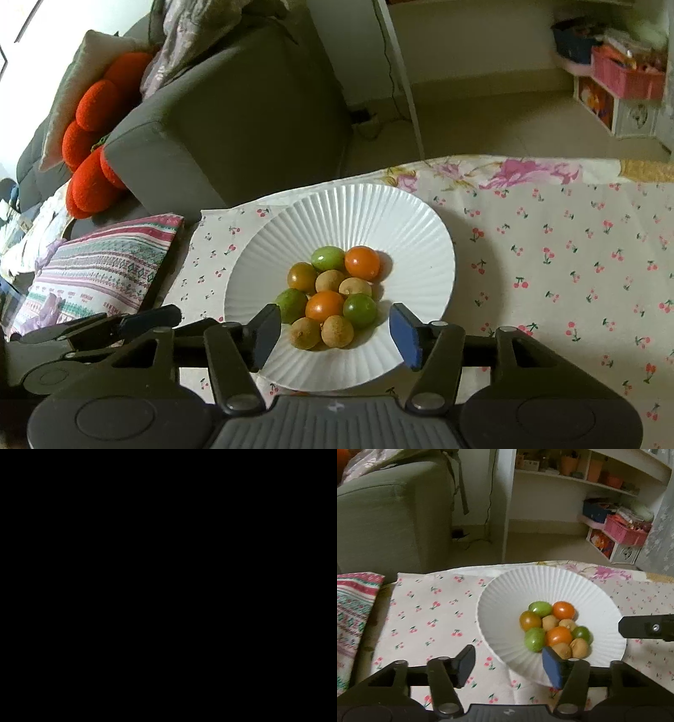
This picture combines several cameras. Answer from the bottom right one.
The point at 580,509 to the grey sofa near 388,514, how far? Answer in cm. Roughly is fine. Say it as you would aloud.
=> One hundred thirty-three centimetres.
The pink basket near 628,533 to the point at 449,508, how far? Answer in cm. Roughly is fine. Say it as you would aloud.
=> Ninety-eight centimetres.
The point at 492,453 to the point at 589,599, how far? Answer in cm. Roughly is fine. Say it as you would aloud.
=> Ninety-seven centimetres.
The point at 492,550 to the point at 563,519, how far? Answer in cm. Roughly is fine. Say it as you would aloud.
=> Sixty centimetres.
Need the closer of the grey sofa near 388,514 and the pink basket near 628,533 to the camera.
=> The grey sofa.
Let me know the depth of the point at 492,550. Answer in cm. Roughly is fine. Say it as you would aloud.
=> One hundred eleven centimetres.
